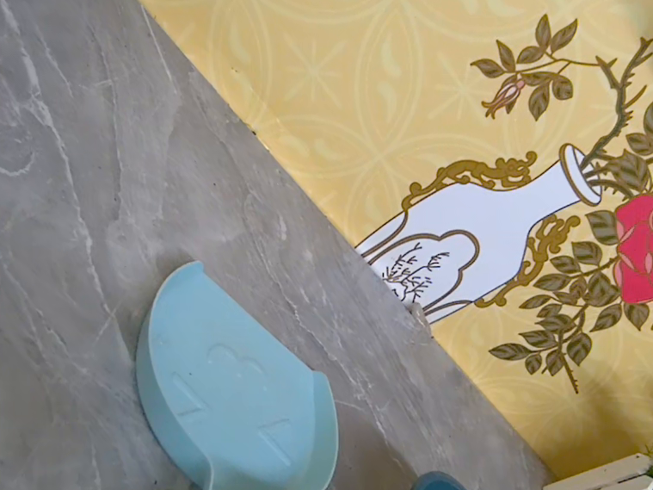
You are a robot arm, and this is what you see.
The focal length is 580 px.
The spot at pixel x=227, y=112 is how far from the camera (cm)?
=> 51.1 cm.
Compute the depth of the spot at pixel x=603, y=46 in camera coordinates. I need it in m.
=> 0.483 m.
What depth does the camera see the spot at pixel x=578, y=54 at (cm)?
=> 48.8 cm.
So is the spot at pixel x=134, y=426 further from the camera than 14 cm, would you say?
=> Yep.
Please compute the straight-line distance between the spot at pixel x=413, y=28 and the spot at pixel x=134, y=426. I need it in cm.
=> 36.8 cm.
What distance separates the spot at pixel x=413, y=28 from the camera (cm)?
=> 49.8 cm.
